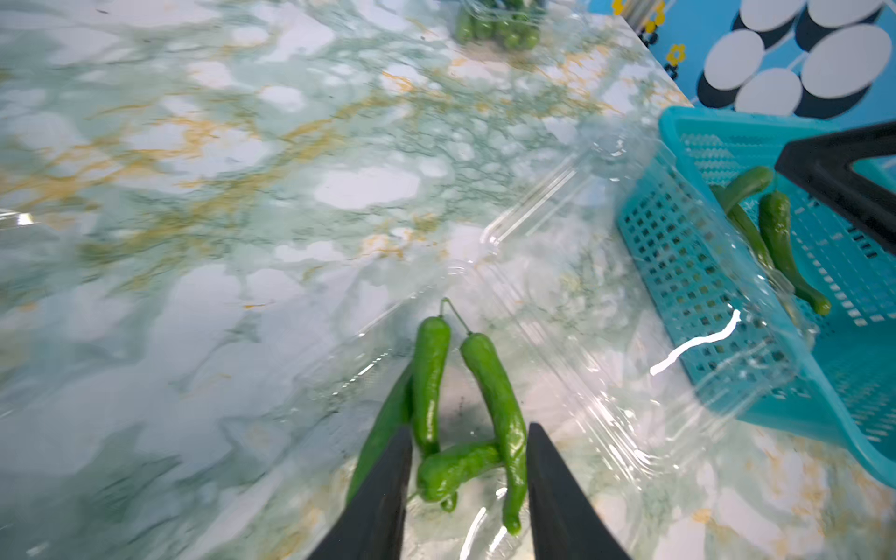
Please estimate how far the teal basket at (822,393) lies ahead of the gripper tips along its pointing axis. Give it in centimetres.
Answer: 6.5 centimetres
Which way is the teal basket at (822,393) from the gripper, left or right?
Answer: Right
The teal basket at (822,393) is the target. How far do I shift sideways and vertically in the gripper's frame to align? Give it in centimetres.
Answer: Right by 20.4 centimetres, down by 5.5 centimetres
